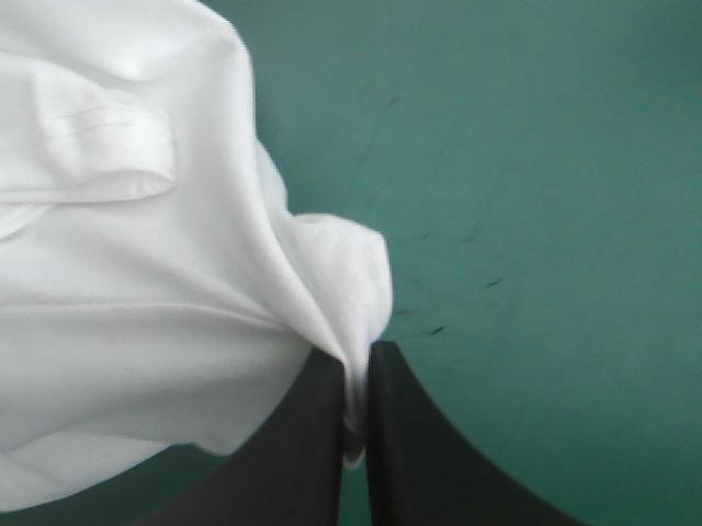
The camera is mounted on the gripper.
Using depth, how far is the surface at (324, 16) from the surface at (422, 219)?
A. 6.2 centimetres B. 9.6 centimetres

B

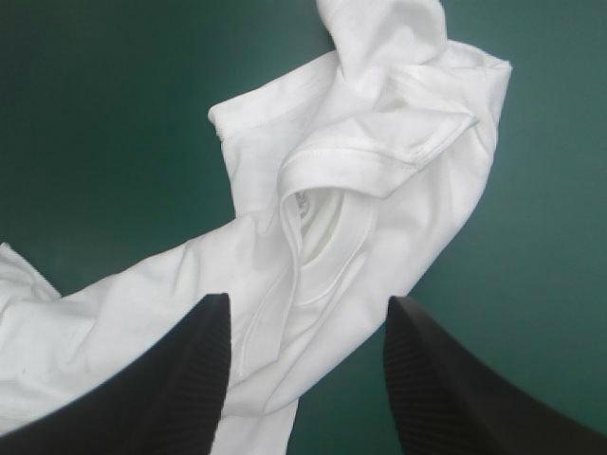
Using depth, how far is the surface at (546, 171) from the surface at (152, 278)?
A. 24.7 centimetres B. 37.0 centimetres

A

